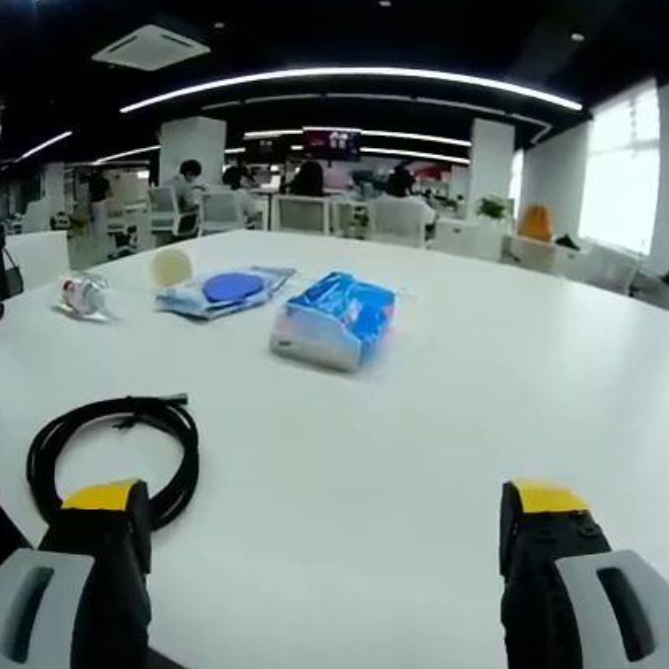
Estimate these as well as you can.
The breadth of the tissue pack is about 11.9 cm.
The tissue pack has a depth from the camera of 32.8 cm.
